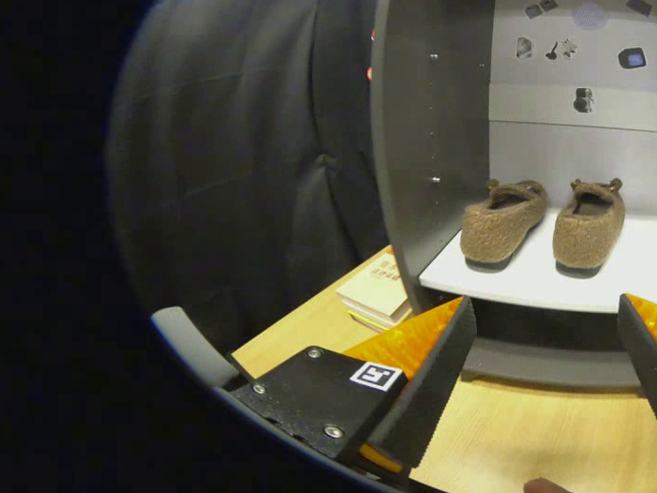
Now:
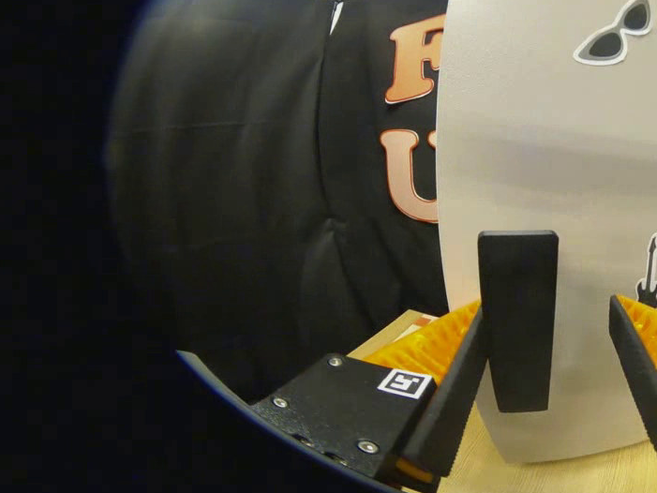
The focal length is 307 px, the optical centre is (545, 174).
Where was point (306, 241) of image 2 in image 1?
[298, 179]
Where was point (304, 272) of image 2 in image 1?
[295, 210]
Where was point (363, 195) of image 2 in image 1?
[352, 130]
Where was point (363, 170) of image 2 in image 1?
[352, 106]
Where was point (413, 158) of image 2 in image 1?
hidden
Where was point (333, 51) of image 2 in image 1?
[326, 2]
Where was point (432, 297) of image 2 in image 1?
hidden
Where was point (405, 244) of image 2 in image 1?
hidden
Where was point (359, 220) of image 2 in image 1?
[348, 155]
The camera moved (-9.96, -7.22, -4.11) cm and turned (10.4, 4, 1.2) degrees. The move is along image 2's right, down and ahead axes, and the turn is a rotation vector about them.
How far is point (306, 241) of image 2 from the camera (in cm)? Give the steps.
Same point in image 1: (298, 179)
Lens distortion: too large to triangulate
Depth ≈ 72.8 cm
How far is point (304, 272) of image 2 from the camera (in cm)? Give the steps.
Same point in image 1: (295, 210)
Lens distortion: too large to triangulate
Depth ≈ 70.2 cm
